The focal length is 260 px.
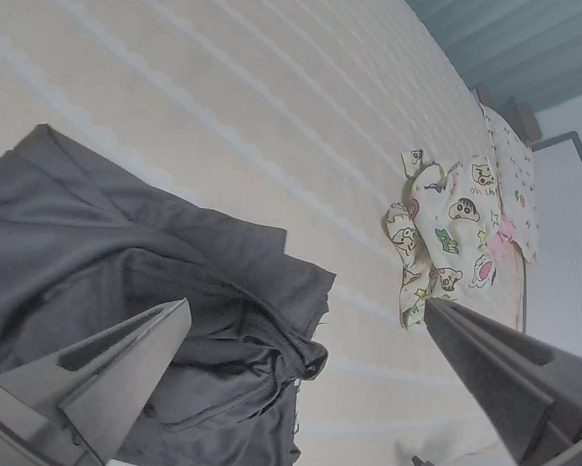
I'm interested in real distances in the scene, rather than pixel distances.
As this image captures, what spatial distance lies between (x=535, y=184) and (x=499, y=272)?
83.5 centimetres

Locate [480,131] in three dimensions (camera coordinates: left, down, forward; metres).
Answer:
(-0.794, -0.389, 0.850)

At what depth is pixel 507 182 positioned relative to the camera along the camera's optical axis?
2.567 ft

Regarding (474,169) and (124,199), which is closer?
(124,199)

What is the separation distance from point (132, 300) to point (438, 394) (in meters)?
0.511

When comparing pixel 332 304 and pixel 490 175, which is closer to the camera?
pixel 332 304

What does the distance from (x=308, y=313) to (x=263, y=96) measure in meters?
0.234

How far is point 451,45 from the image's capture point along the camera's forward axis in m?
1.041

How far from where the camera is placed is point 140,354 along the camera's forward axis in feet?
0.229

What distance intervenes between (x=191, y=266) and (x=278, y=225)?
3.82 inches

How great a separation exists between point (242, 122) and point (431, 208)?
0.968ft

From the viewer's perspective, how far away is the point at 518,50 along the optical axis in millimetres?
862

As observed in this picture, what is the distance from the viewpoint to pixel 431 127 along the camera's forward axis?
1.734 feet

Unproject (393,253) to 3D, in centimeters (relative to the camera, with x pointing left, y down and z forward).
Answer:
(-14.8, 3.3, 36.3)

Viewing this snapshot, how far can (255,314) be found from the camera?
0.221 m

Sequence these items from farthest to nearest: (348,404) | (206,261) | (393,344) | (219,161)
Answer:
(393,344) → (348,404) → (219,161) → (206,261)

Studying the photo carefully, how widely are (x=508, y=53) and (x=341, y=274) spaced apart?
1652 millimetres

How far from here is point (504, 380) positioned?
0.163 feet

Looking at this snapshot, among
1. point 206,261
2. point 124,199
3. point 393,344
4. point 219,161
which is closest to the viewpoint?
point 124,199

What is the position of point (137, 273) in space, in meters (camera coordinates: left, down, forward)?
(0.107, 0.031, 0.168)

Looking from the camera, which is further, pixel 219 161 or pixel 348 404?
pixel 348 404

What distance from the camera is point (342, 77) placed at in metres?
0.354

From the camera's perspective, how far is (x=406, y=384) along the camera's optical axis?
350 millimetres
